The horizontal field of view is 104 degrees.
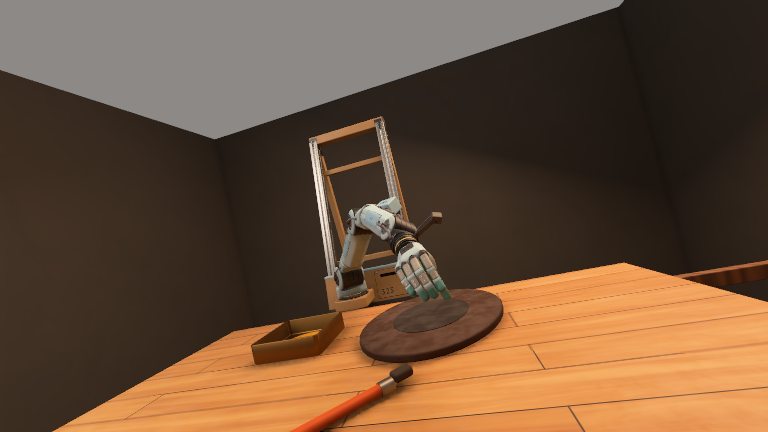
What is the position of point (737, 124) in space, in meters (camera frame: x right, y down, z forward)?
(2.302, -0.596, 1.967)

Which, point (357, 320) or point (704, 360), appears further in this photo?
point (357, 320)

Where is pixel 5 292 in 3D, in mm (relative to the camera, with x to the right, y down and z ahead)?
(-2125, 429, 1695)

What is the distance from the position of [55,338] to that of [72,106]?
163.5 centimetres

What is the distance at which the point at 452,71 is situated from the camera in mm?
3074

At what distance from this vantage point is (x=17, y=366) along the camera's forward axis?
1.68 metres

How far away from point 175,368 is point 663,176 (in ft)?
12.29

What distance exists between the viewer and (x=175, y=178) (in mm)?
2968

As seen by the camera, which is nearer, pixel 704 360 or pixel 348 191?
pixel 704 360

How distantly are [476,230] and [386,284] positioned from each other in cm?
178.5

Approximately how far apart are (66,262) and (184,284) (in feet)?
2.96

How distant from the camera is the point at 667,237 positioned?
270.4 centimetres

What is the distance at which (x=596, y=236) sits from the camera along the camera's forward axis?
281.9 cm

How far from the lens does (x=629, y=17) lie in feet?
8.77

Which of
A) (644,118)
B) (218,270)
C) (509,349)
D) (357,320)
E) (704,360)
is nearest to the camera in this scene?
(704,360)

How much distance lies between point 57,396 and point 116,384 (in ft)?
1.07

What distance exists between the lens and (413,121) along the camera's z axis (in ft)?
10.36

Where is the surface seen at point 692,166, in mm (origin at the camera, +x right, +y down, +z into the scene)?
(2439, -391, 2387)

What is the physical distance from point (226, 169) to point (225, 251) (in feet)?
3.24

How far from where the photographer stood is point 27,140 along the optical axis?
1941mm

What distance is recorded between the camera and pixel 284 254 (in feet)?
11.38

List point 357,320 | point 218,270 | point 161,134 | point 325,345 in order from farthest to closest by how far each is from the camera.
point 218,270
point 161,134
point 357,320
point 325,345
